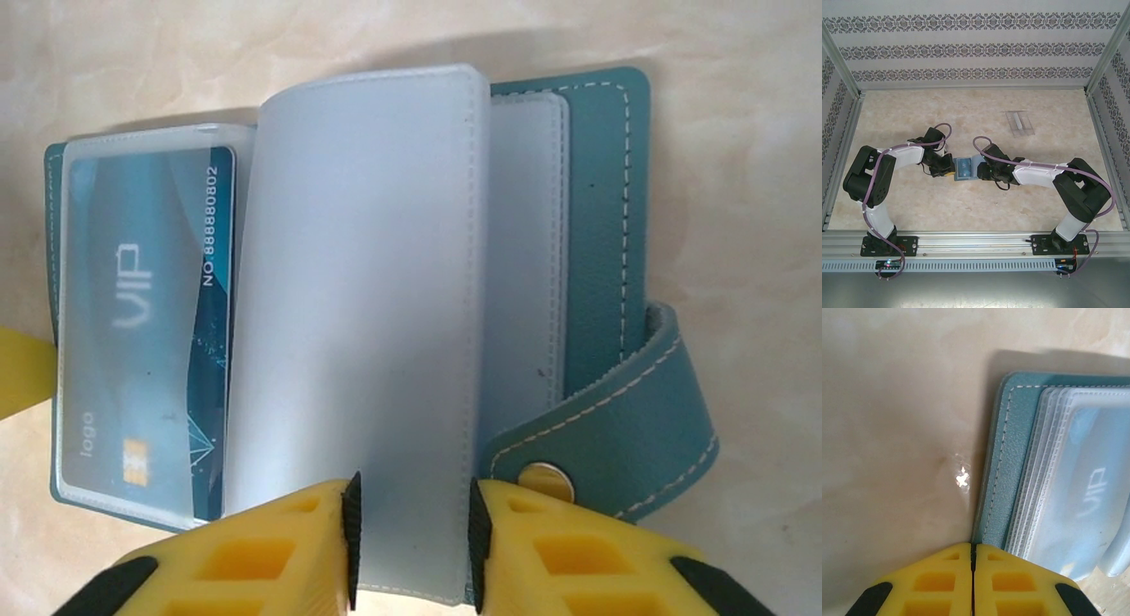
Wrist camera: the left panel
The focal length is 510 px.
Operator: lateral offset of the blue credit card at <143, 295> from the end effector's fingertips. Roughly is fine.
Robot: left 6 cm
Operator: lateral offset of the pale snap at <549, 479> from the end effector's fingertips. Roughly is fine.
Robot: right 2 cm
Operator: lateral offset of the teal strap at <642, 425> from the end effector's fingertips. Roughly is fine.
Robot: right 4 cm
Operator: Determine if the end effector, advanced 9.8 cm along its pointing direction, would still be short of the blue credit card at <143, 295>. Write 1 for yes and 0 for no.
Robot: 0
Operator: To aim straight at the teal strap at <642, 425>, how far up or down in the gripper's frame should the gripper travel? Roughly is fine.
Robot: up 2 cm
